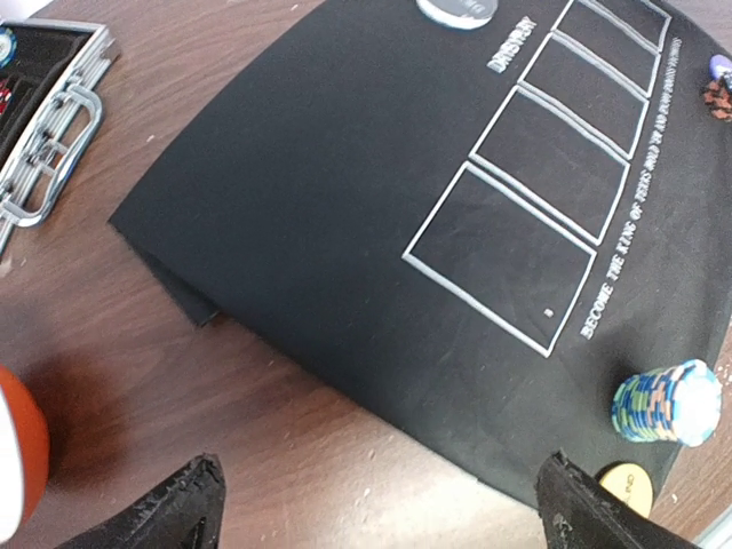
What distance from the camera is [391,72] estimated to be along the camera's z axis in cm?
21.7

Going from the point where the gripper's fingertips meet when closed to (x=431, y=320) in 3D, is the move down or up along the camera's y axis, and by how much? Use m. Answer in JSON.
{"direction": "up", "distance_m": 0.035}

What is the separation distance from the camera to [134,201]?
186 mm

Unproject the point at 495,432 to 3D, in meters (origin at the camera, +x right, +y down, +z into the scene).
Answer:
(0.060, 0.075, 0.179)

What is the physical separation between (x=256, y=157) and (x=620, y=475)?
27.6 centimetres

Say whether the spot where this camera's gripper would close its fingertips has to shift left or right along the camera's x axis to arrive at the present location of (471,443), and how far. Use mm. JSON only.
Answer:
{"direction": "right", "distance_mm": 46}

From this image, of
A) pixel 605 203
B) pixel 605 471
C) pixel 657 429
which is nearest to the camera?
pixel 657 429

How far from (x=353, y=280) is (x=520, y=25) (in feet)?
0.77

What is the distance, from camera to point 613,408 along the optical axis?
7.34 inches

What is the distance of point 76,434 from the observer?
0.17 meters

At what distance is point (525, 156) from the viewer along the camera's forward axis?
21.2cm

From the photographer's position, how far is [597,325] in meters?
0.20

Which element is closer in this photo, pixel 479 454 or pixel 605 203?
pixel 479 454

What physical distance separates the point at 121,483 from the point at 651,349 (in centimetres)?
33.1

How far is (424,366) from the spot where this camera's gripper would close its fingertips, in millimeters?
93

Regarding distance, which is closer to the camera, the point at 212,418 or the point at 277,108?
the point at 212,418

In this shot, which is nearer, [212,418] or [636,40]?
[212,418]

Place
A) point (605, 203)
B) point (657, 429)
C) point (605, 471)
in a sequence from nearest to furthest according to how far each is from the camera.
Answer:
point (657, 429)
point (605, 471)
point (605, 203)

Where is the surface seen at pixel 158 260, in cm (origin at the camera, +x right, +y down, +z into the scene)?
(-11.7, -1.4, 18.3)

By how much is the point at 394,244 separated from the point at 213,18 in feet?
0.76

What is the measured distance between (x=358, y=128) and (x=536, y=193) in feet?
0.36

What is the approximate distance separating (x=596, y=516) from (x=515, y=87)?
0.806 ft

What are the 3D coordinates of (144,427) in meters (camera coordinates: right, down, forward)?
(-0.131, 0.080, 0.179)

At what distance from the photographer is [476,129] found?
0.21 metres

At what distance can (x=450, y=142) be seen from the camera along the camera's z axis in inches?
8.27

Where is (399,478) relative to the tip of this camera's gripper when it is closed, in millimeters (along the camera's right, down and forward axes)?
(11, 47, 88)

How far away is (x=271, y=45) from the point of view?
0.22 m
